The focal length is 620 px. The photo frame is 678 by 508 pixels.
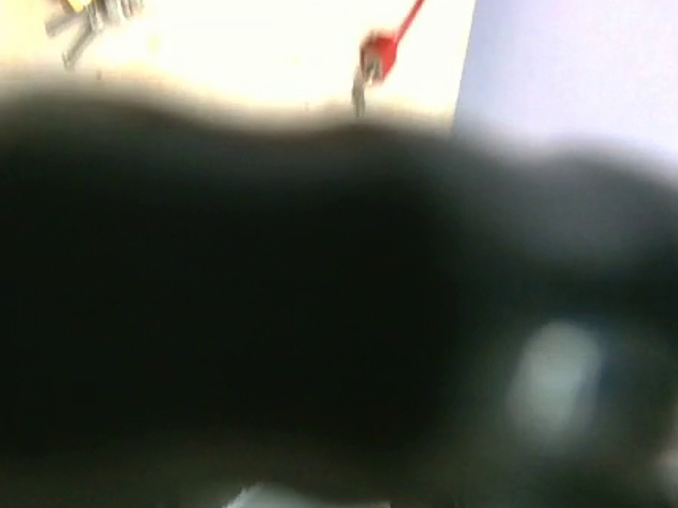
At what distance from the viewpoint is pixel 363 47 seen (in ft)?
1.667

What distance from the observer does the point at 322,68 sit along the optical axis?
0.462 meters

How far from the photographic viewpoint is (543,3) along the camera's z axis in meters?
0.728

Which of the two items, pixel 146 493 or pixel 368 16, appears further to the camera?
pixel 368 16

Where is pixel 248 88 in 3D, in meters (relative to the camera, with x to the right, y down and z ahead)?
(-0.058, -0.107, 0.390)

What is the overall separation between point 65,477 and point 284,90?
1.360ft

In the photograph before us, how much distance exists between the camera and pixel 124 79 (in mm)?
299

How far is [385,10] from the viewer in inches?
20.72

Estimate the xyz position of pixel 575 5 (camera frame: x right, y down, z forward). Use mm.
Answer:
(274, -290, 714)

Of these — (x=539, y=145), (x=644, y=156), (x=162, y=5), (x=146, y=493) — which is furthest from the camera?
(x=539, y=145)

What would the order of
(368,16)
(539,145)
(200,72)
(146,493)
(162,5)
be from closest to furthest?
(146,493)
(162,5)
(200,72)
(368,16)
(539,145)

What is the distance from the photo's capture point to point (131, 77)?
30.3 cm

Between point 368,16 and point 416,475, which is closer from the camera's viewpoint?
point 416,475

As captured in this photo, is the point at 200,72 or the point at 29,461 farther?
the point at 200,72

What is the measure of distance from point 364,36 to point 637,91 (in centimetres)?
37.2

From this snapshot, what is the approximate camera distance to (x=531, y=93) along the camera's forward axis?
75.2cm

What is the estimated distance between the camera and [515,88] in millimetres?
760

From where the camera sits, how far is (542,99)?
29.46 inches

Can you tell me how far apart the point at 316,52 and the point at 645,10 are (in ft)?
1.459

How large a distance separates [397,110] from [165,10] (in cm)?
33.3

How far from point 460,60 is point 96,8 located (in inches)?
21.19

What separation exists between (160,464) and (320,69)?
454 mm

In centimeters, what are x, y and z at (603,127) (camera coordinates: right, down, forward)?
(30.8, -14.8, 72.5)
